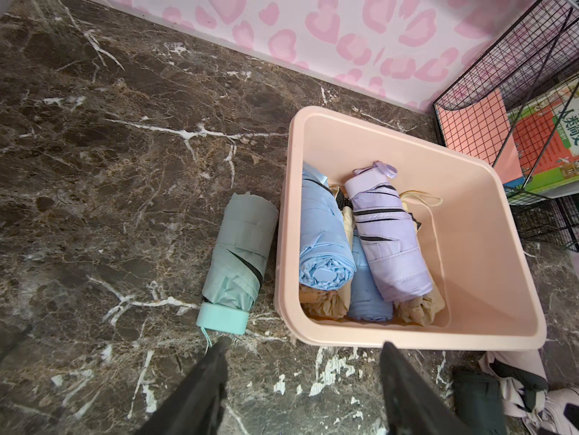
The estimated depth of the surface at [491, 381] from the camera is 32.4 cm.
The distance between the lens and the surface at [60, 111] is 33.1 cm.
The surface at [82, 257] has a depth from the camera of 28.2 cm.
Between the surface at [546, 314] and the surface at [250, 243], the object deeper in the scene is the surface at [546, 314].
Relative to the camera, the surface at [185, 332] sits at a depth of 28.3 cm.
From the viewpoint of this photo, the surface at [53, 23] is 37.2 cm away.
